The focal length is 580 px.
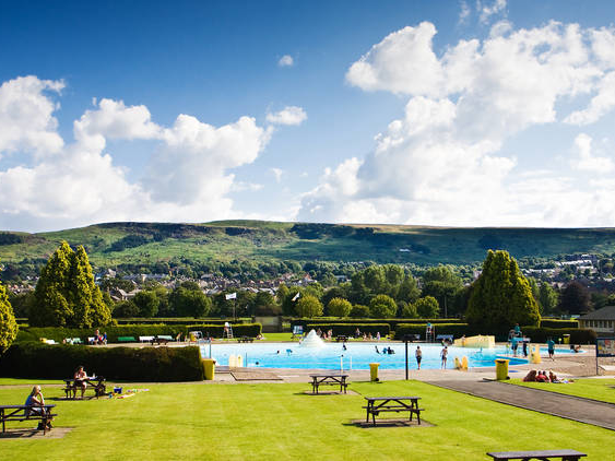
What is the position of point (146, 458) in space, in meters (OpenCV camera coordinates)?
(-3.57, 5.07, 12.97)

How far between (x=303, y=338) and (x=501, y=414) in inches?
1718

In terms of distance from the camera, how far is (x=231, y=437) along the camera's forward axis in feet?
49.7

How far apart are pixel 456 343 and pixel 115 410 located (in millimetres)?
46184

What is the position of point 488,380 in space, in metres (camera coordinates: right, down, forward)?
(8.98, 7.44, 28.32)

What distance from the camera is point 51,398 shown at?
75.1 feet

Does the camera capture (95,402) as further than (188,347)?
No

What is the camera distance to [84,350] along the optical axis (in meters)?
29.2

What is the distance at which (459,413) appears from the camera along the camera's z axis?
1888cm

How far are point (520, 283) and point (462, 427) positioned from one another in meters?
49.5

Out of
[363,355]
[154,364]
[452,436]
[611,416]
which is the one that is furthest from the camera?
[363,355]

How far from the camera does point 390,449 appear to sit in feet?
44.6

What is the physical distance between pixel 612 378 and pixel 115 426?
81.4 feet

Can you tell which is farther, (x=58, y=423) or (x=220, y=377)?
(x=220, y=377)

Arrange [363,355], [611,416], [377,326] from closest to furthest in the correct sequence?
[611,416] < [363,355] < [377,326]

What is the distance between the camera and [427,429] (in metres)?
16.0

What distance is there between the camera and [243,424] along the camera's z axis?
17001mm

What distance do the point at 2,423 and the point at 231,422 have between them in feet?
21.8

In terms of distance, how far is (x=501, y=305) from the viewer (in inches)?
2436

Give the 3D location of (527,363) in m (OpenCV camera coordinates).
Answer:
(15.99, 9.66, 41.57)

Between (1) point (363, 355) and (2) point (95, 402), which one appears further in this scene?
(1) point (363, 355)

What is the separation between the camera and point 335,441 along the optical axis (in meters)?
14.5

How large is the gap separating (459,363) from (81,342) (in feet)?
111
